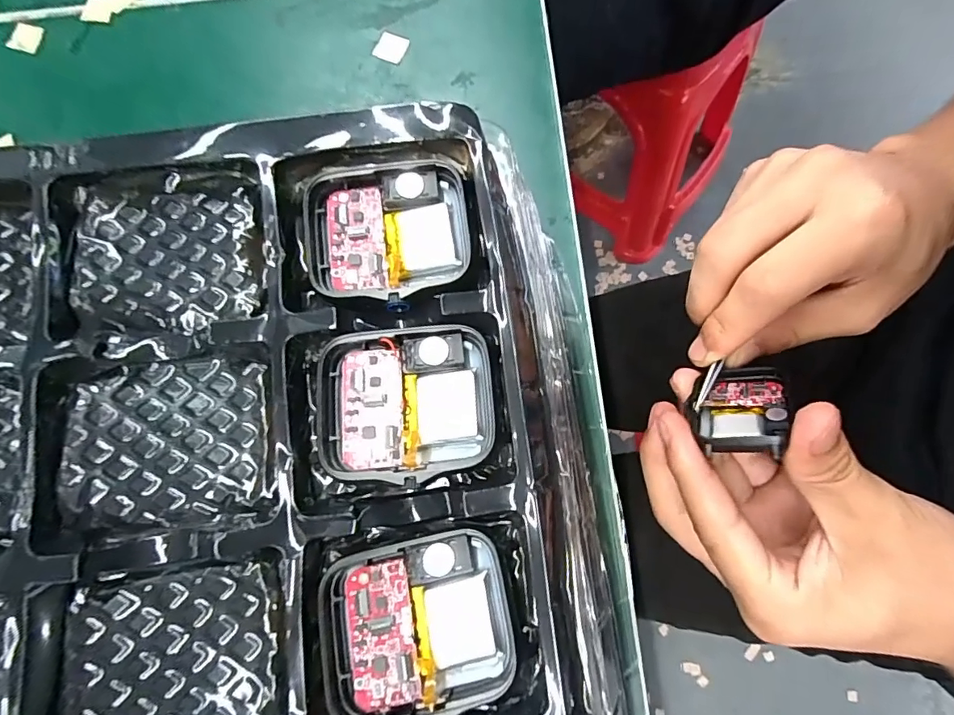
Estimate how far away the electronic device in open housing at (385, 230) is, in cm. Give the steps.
Opposite edges: (302, 233), (470, 233)
Physical size ≈ 4.5 cm
Size in the image = 470 - 302 = 168 px
Focal length ≈ 500 px
Distance = focal length * physical size / size in the image = 500 * 4.5 / 168 = 13.4 cm
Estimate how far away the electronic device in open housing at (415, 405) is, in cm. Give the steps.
Opposite edges: (316, 405), (494, 405)
Physical size ≈ 4.5 cm
Size in the image = 494 - 316 = 178 px
Distance = focal length * physical size / size in the image = 500 * 4.5 / 178 = 12.6 cm
